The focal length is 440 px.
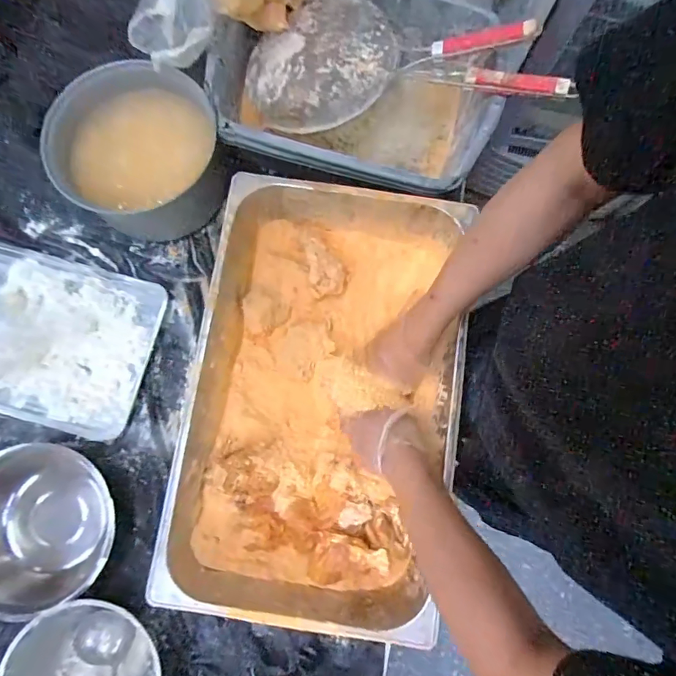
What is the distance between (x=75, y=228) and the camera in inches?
28.06

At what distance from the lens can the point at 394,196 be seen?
0.583m

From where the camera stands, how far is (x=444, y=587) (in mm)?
394

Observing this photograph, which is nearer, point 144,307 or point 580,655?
point 580,655

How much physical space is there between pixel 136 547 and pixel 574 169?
69.7 centimetres

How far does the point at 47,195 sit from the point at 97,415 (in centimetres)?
37.4

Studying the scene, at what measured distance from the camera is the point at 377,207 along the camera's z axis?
600 millimetres

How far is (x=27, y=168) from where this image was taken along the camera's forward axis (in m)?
0.740

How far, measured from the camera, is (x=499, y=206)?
0.443 metres

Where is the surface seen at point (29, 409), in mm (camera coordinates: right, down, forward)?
(-454, 105, 654)

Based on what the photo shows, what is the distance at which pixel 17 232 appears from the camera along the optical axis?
705mm

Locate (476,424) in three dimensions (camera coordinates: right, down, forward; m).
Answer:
(0.149, 0.094, 0.480)

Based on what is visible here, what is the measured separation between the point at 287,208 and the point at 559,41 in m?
0.846

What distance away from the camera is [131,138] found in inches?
25.68

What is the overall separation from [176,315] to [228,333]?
151mm

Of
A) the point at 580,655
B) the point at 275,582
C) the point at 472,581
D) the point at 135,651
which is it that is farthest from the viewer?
the point at 135,651

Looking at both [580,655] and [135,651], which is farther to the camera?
[135,651]

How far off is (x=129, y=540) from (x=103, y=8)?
2.960 ft

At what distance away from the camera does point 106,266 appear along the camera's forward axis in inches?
27.49

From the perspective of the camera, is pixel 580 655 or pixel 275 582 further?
pixel 275 582

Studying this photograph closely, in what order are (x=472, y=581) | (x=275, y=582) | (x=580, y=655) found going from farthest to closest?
(x=275, y=582)
(x=472, y=581)
(x=580, y=655)

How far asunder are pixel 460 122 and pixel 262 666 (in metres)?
0.863

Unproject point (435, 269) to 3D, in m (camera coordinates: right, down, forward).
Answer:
(0.152, -0.108, 0.695)
